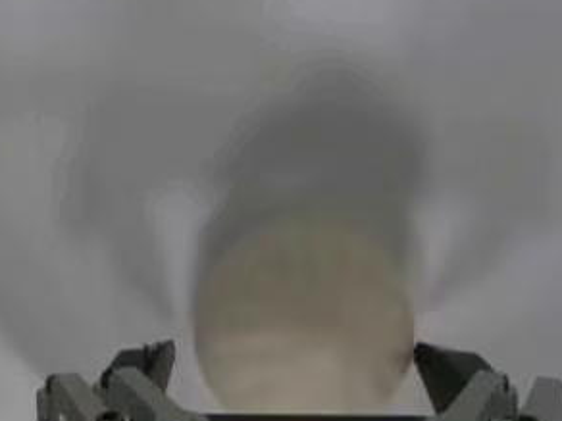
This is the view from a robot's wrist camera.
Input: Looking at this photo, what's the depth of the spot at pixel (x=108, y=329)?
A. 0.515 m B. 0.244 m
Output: B.
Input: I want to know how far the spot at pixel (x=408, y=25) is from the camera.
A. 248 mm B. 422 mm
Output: A.
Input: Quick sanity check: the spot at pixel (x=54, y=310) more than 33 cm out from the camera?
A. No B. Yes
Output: A.
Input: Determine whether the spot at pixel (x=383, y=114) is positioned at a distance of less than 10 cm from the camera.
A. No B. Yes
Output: A.
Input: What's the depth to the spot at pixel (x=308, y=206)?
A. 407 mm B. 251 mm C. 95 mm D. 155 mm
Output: B.
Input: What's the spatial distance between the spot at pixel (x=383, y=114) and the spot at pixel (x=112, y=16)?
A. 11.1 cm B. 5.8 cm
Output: A.
